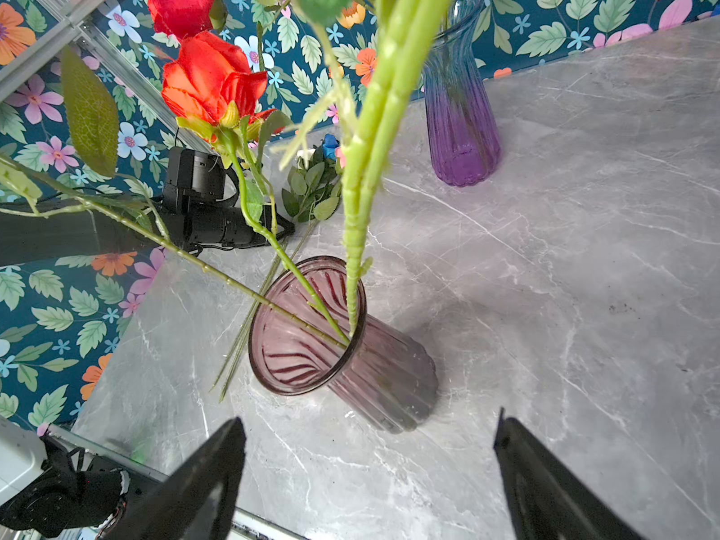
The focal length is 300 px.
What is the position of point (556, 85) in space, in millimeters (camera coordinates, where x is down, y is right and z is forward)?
(-293, 332, 489)

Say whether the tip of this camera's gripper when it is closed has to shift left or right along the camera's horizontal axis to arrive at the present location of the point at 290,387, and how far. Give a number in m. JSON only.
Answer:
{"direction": "left", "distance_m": 0.047}

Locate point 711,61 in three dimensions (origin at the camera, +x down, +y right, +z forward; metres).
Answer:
(-0.272, 0.487, 0.391)

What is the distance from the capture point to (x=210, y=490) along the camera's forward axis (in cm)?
8.5

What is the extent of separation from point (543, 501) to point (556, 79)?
2.070ft

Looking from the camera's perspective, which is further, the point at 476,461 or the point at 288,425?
the point at 288,425

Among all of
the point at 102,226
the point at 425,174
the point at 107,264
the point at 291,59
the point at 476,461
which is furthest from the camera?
the point at 107,264

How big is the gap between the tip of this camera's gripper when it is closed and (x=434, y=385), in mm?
274

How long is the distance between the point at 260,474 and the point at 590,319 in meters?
0.438

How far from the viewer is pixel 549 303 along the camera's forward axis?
346 mm

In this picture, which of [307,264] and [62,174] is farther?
[62,174]

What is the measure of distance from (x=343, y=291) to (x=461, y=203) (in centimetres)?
30.1

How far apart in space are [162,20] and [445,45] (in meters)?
0.262

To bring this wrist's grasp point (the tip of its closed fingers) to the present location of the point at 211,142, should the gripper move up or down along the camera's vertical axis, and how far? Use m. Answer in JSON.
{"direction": "up", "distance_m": 0.132}

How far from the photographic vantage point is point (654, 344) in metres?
0.288

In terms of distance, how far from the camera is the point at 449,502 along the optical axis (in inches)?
12.06

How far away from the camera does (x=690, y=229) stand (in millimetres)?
316

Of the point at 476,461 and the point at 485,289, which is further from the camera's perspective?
the point at 485,289

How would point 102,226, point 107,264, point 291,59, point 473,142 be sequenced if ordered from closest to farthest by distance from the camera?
point 102,226
point 473,142
point 291,59
point 107,264

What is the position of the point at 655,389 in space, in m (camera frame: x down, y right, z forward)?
(0.104, 0.274, 0.274)

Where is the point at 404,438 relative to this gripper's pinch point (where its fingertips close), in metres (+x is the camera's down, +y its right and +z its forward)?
(0.133, 0.050, 0.255)

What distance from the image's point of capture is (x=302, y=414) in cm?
42.2

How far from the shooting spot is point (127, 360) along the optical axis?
660 mm

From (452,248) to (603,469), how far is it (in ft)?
0.888

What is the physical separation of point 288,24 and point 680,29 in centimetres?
67.0

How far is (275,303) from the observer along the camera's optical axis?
0.245 metres

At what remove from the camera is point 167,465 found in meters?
0.484
